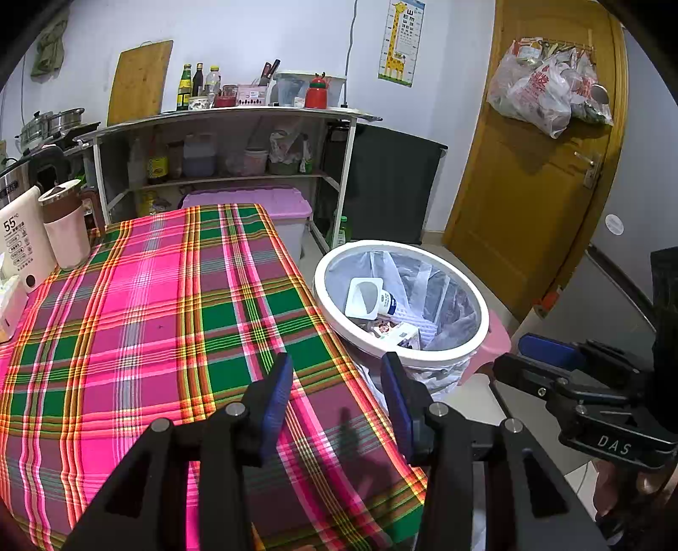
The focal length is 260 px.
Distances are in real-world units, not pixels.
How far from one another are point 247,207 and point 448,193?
1.41 meters

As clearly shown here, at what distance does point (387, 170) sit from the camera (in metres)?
1.29

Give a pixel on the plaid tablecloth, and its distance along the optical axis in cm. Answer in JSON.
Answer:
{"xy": [161, 314], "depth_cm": 24.3}

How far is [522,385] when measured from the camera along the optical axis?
4.51 inches

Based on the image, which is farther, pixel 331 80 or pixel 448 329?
pixel 331 80

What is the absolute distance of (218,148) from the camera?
3.318ft

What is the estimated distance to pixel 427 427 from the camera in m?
0.07

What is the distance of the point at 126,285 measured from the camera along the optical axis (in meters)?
0.27

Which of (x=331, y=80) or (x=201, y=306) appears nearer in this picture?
(x=201, y=306)

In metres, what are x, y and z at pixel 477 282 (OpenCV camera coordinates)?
(0.840, -0.050, 1.381)

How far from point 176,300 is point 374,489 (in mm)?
276

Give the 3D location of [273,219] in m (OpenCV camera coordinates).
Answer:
(-0.231, -0.269, 0.932)

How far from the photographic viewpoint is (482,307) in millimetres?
320

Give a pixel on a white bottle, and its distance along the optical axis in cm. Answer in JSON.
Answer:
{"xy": [385, 303], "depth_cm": 39.2}

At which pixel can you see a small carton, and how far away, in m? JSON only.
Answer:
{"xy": [401, 335], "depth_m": 0.348}

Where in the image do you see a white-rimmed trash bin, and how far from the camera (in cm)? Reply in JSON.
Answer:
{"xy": [335, 316], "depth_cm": 27.2}

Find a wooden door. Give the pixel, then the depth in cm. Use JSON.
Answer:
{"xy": [530, 170], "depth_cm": 94.0}

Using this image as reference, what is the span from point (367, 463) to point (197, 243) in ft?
1.21

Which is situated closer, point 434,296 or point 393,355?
point 393,355

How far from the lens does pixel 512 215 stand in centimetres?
111.8

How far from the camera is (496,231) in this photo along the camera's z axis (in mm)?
1245
